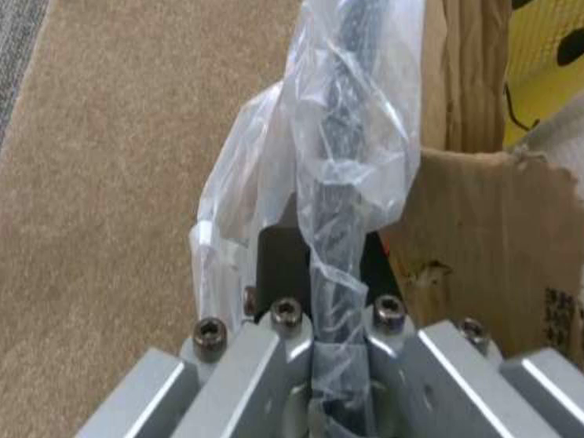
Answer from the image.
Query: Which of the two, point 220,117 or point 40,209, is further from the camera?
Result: Point 220,117
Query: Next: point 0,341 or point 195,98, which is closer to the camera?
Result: Point 0,341
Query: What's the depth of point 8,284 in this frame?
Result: 31.7 cm
